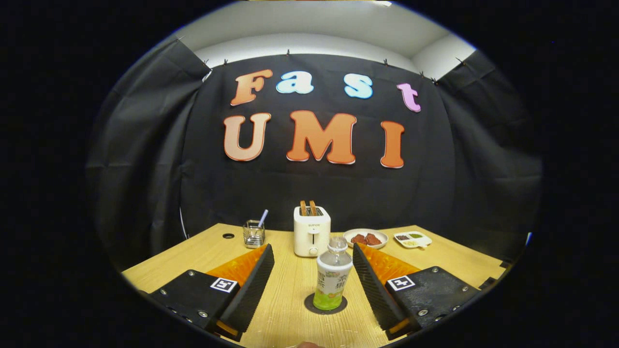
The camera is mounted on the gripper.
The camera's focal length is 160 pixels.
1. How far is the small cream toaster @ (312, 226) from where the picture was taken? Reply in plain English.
0.486m from the camera.
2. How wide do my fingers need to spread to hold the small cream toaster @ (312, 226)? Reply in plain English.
Roughly 0.117m.
